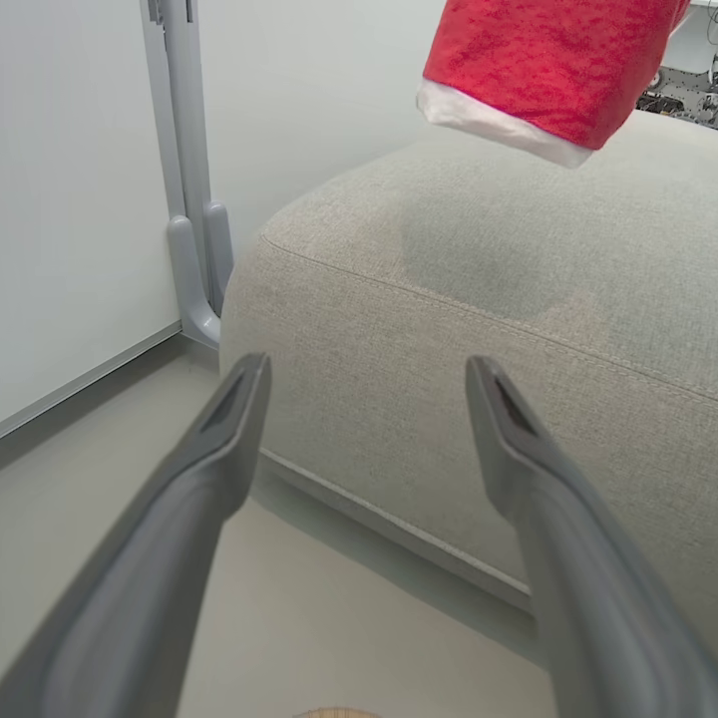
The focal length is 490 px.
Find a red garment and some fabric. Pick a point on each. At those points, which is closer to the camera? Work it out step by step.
Red garment: at (554, 58), depth ~ 25.9 cm
Fabric: at (665, 322), depth ~ 33.0 cm
Depths: 25.9 < 33.0
Closer: red garment
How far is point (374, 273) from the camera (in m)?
0.387
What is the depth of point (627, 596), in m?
0.058
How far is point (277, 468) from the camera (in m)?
0.526
